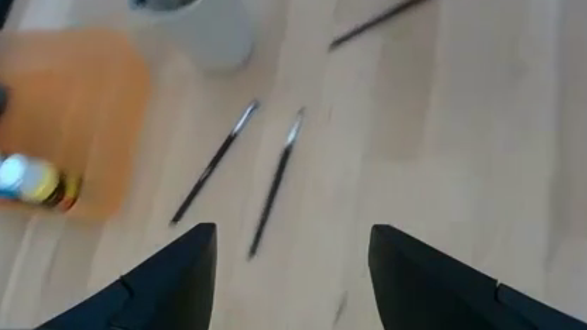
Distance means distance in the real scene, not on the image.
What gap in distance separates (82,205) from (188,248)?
335 mm

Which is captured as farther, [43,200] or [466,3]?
[466,3]

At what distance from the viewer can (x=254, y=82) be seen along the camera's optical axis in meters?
0.44

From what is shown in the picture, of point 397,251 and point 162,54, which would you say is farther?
point 162,54

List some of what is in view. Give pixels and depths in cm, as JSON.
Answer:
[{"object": "orange tray", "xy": [62, 102], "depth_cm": 49.1}]

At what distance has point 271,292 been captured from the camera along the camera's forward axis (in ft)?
1.25

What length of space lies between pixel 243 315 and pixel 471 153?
8.98 inches

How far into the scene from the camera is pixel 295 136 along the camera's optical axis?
0.42 metres

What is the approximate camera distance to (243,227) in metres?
0.40

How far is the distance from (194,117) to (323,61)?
0.450ft

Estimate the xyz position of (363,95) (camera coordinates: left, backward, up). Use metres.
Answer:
(-0.061, -0.414, 0.062)

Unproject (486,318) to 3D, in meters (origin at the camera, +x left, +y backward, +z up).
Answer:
(-0.027, -0.066, -0.021)

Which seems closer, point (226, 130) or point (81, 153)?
point (226, 130)

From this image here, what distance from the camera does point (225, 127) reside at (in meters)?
0.44

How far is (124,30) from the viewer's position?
19.73 inches

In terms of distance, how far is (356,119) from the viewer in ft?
1.34

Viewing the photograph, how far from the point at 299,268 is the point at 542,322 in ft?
1.06

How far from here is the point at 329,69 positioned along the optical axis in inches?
16.90
